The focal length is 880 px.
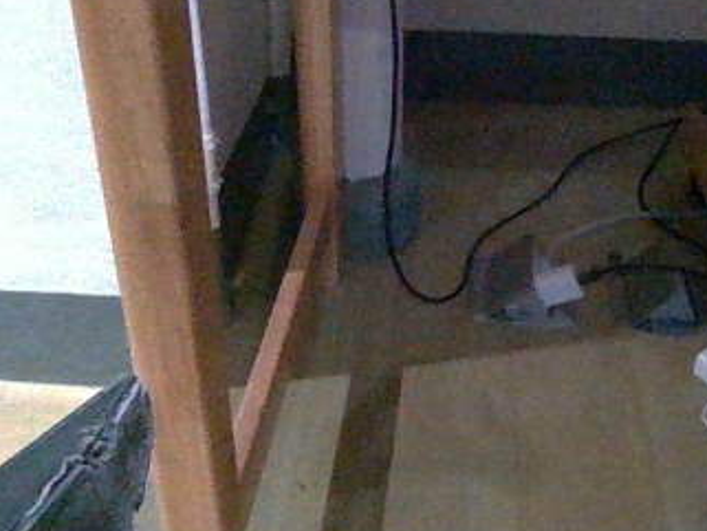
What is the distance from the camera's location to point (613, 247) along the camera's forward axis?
1.066 m

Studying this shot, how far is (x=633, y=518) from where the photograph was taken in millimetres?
733

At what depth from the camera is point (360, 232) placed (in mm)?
1010

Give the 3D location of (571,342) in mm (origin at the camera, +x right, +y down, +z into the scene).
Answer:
(233, 82, 928)

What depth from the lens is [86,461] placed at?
87 millimetres

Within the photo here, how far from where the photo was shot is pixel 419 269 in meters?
1.028

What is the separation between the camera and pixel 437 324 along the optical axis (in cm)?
95.7

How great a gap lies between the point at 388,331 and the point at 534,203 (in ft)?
1.034

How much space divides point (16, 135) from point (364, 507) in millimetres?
414

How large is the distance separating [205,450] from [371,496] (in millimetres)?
311

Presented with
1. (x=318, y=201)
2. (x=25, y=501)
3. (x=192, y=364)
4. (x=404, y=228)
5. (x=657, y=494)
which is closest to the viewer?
(x=25, y=501)

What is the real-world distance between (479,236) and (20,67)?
588 mm

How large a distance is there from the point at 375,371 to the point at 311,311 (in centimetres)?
9.5

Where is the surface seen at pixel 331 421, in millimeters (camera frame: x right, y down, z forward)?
(-19, 147, 838)

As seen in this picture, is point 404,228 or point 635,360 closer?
point 635,360

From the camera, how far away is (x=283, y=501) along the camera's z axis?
759mm

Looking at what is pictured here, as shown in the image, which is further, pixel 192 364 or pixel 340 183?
pixel 340 183

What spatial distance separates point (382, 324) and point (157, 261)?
563 mm

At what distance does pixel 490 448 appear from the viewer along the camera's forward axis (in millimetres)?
806

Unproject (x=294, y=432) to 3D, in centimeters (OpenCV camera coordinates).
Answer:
(-5.4, 15.4, 82.7)

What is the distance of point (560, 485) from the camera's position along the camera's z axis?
0.766 metres

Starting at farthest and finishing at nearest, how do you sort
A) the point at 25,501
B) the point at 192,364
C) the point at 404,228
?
the point at 404,228
the point at 192,364
the point at 25,501

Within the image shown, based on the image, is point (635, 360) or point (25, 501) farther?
point (635, 360)
